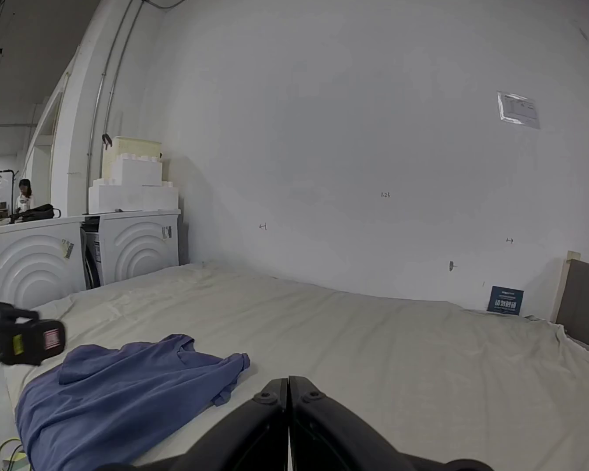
1. Is pixel 182,136 further away from the camera than pixel 306,398? Reply YES or NO.
YES
2. Is pixel 389,420 further away from the camera than pixel 462,228? Reply YES or NO.
NO
3. Is pixel 254,143 further away from the camera than pixel 407,301? Reply YES or NO.
YES
4. How far off is pixel 254,143 from pixel 389,420? Answer in a sentence.
That's roughly 140 cm.
